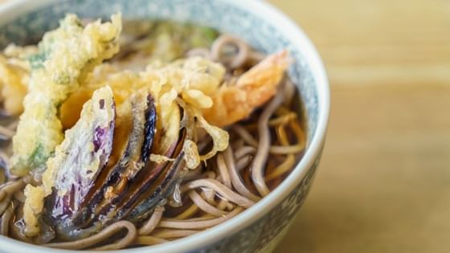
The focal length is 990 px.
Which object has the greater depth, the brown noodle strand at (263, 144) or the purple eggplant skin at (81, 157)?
The brown noodle strand
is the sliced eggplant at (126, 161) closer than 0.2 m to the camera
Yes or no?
No
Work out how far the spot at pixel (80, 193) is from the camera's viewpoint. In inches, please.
Approximately 17.5 in
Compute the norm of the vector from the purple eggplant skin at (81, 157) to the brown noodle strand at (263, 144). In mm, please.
Approximately 108 mm
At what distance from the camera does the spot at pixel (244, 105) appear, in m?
Approximately 0.505 m
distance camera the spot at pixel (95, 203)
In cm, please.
Approximately 44.6 cm
